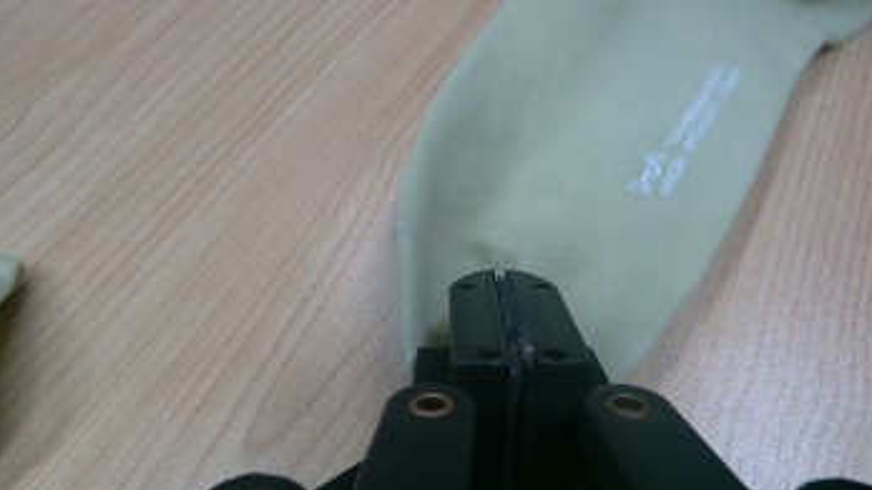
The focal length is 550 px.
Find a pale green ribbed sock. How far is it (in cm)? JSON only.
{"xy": [611, 101], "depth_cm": 13.6}
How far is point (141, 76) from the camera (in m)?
0.17
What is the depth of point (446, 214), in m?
0.11
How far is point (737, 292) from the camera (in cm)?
11.8
